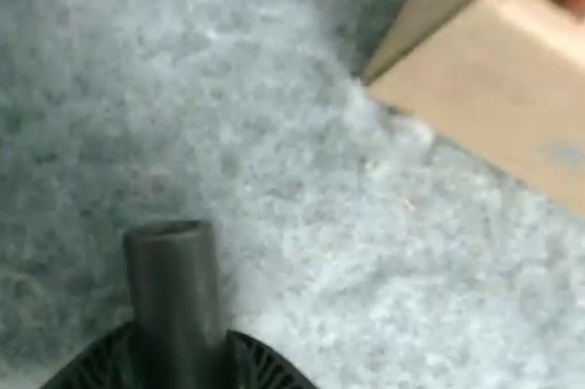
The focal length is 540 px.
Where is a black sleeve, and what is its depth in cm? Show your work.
Pixel: (174, 301)
Endpoints: (134, 318), (222, 306)
Size in pixels = √((222 - 134)² + (318 - 306)²) = 89 px
True size ≈ 1.8 cm
Distance = focal length · true size / size in pixels = 540 · 1.8 / 89 = 10.9 cm
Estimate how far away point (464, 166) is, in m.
0.129
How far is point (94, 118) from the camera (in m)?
0.124
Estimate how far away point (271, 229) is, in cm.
12.6
